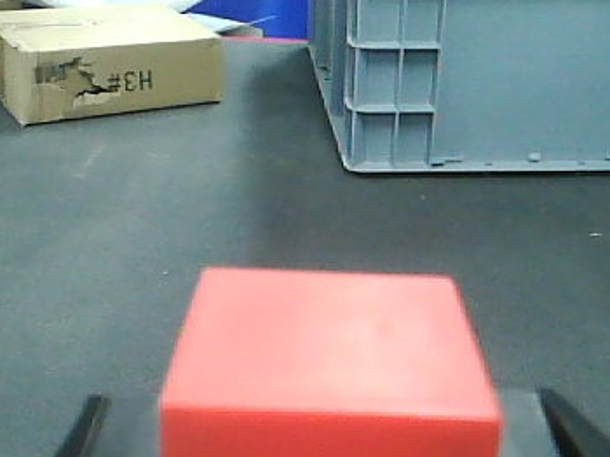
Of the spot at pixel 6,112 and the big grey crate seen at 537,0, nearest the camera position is the big grey crate seen at 537,0.
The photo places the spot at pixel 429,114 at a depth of 84.2 centimetres.
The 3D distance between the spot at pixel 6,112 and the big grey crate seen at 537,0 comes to 61.5 centimetres.
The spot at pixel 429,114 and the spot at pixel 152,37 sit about 37.4 centimetres from each other.
